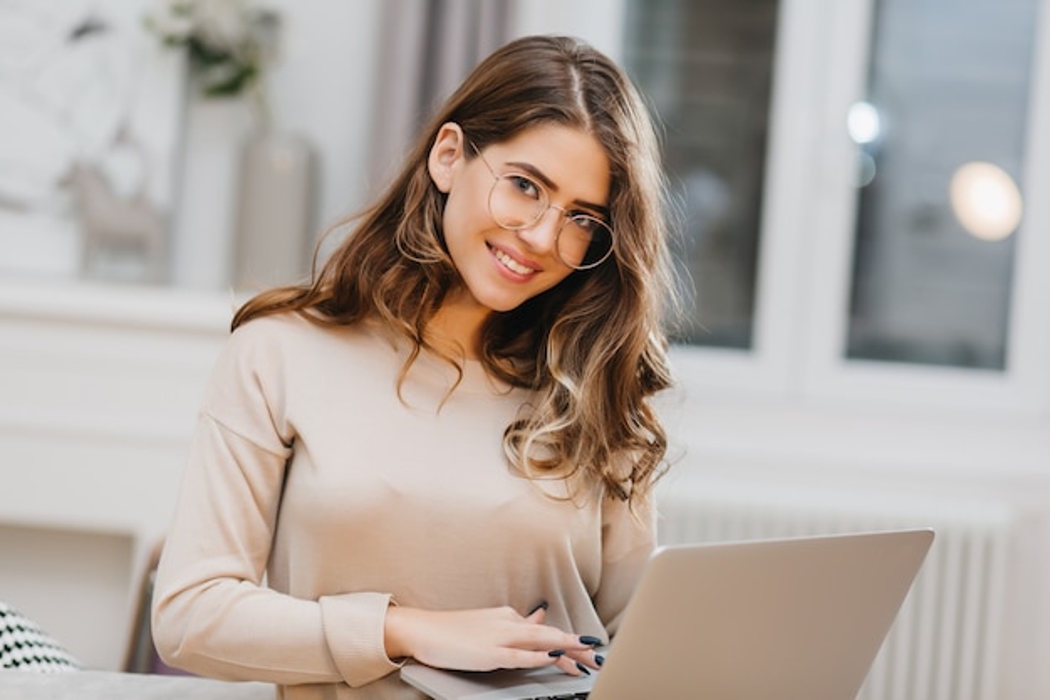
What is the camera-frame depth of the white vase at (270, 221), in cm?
340.6
